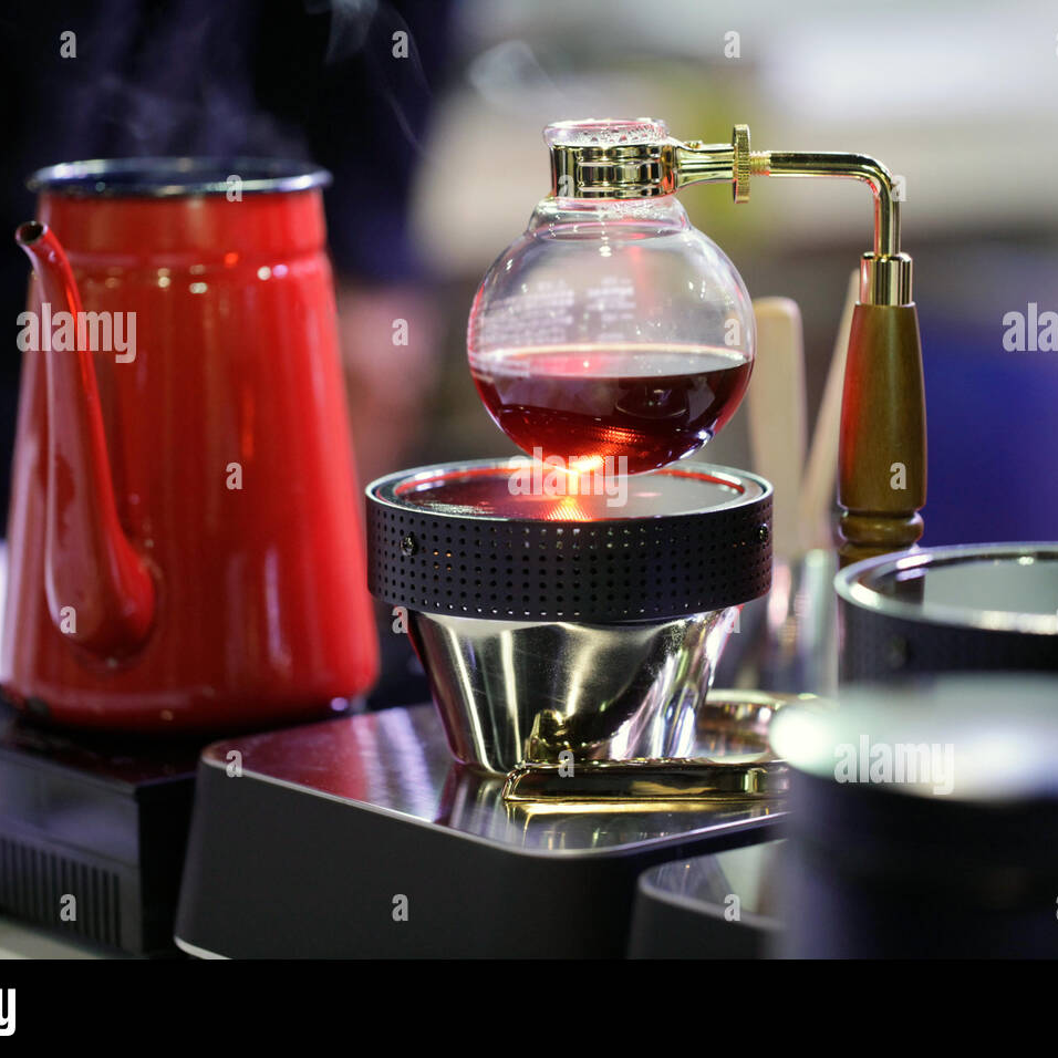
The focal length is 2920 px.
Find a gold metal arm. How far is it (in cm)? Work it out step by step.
Location: (738, 172)
Edge pixels: (557, 143), (899, 229)
Span in pixels = sqrt((899 - 557)**2 + (229 - 143)**2) = 353 px
Real span ~ 11.9 cm
Distance = focal length * real span / span in pixels = 2920 * 11.9 / 353 = 98.4 cm
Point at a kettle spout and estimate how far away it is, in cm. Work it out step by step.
Location: (80, 484)
Edge pixels: (41, 225), (111, 656)
Span in pixels = sqrt((111 - 41)**2 + (656 - 225)**2) = 437 px
Real span ~ 16.1 cm
Distance = focal length * real span / span in pixels = 2920 * 16.1 / 437 = 107.6 cm
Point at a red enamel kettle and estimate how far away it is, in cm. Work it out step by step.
Location: (184, 453)
Edge pixels: (175, 158), (188, 728)
Span in pixels = sqrt((188 - 175)**2 + (728 - 158)**2) = 570 px
Real span ~ 21.6 cm
Distance = focal length * real span / span in pixels = 2920 * 21.6 / 570 = 110.7 cm
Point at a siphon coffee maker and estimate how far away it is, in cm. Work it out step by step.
Location: (567, 592)
Edge pixels: (365, 955), (808, 154)
Span in pixels = sqrt((808 - 365)**2 + (955 - 154)**2) = 915 px
Real span ~ 30.4 cm
Distance = focal length * real span / span in pixels = 2920 * 30.4 / 915 = 97.0 cm
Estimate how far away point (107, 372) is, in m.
1.097
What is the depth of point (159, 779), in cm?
103.4
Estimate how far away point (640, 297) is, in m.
0.957
